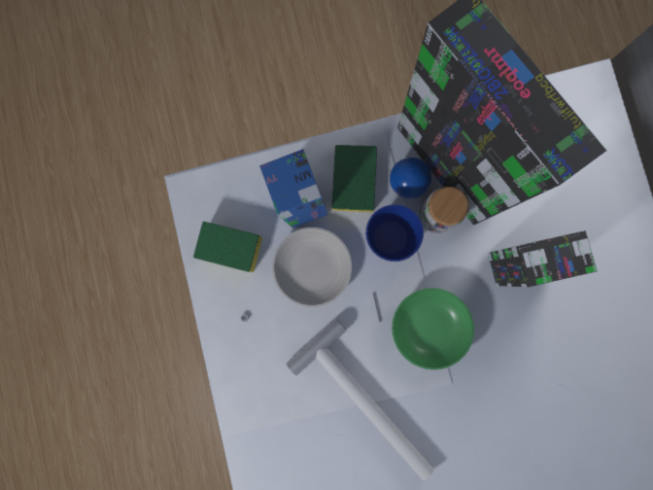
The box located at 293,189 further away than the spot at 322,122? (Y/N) N.
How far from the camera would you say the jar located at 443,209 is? 74.4 cm.
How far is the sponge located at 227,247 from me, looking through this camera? 82.8 cm.
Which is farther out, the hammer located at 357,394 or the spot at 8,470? The spot at 8,470.
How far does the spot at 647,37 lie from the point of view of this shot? 80.0 cm.
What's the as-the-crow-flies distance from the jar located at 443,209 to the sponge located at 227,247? 34.5 cm.
